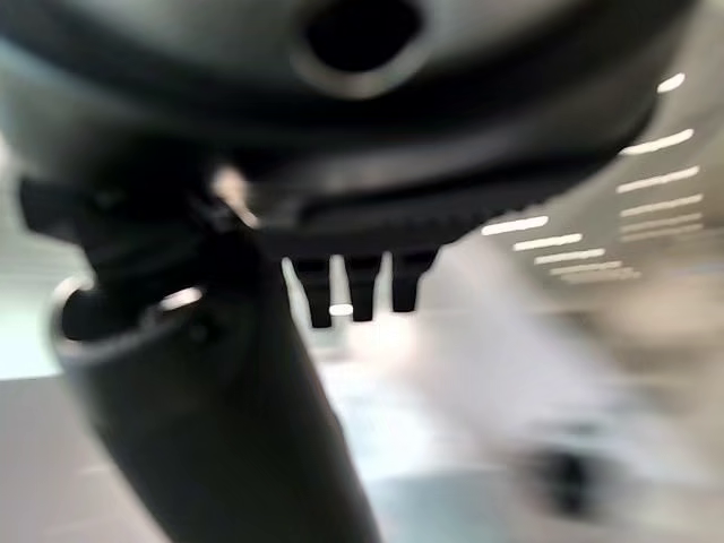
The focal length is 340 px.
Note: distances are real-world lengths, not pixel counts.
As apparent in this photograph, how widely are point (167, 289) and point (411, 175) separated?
0.06 meters

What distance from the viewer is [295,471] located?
10.1 centimetres

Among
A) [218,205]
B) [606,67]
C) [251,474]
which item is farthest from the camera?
[251,474]

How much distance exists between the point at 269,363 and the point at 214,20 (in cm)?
7.0

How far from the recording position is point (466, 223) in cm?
7.3

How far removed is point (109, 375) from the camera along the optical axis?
8.5 cm

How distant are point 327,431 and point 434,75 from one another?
98 mm

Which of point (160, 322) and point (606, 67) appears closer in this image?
point (606, 67)

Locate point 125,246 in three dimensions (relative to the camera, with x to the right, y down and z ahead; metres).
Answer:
(-0.049, -0.008, 0.071)

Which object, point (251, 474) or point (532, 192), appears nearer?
point (532, 192)

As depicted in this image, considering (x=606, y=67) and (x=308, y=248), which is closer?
(x=606, y=67)

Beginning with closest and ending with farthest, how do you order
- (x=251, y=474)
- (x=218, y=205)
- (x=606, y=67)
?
(x=606, y=67)
(x=218, y=205)
(x=251, y=474)

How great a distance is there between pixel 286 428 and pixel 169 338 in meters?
0.04

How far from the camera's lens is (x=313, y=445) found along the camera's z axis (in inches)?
3.99

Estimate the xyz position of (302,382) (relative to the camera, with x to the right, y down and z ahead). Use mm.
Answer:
(-16, 28, 94)

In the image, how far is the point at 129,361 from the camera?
0.08 metres

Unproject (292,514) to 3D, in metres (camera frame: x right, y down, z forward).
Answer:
(-0.022, 0.074, 0.110)

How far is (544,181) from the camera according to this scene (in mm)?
63

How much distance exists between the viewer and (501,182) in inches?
2.45

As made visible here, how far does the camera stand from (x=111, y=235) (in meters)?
0.07

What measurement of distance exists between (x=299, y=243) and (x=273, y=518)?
0.293 feet

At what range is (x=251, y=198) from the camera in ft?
0.20

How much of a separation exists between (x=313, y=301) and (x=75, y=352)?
6.8 centimetres
